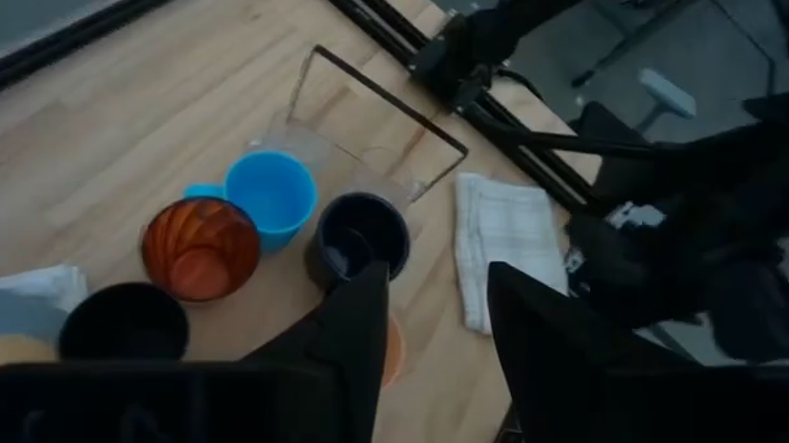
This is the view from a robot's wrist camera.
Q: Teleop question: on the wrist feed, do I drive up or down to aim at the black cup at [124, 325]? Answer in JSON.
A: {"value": "down"}
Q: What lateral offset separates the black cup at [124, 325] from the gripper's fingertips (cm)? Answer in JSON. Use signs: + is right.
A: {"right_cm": -21.8}
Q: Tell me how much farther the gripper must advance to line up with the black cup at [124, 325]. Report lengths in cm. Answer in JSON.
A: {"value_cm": 16.3}
